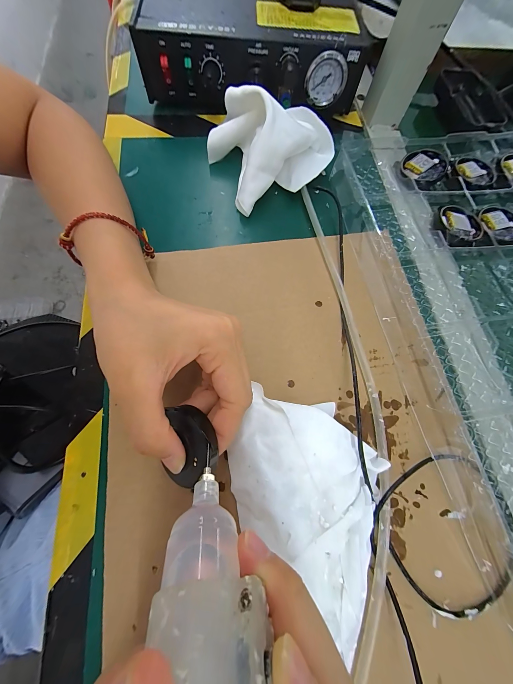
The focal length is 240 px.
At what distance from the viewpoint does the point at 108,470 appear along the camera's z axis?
16.5cm

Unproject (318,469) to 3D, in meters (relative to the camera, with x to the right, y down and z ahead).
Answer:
(0.039, 0.081, 0.153)

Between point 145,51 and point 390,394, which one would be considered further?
point 145,51

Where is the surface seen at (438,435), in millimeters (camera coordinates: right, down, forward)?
(135, 70, 179)

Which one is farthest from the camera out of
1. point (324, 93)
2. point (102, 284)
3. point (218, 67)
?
point (324, 93)

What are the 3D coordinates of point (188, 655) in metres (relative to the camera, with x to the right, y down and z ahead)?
(-0.017, 0.078, 0.060)

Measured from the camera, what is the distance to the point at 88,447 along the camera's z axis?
169 millimetres

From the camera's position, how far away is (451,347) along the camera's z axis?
0.202 metres

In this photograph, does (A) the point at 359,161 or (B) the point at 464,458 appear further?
(A) the point at 359,161

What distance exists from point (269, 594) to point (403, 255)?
0.854 feet

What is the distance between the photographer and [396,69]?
0.254 m

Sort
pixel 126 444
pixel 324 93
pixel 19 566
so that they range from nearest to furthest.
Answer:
pixel 126 444 → pixel 19 566 → pixel 324 93

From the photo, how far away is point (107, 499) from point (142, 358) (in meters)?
0.111

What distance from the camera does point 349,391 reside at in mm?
188

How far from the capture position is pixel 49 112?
0.606 ft

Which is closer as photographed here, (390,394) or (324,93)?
(390,394)

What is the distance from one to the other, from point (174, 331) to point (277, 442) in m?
0.094

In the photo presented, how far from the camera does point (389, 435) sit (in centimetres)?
18.1

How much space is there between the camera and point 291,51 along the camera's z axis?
0.243m

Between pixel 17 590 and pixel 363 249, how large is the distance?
453mm

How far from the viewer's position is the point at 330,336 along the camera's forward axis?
0.665ft

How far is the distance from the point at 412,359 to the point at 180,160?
1.021 feet

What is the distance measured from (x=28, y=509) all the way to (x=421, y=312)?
0.429 metres
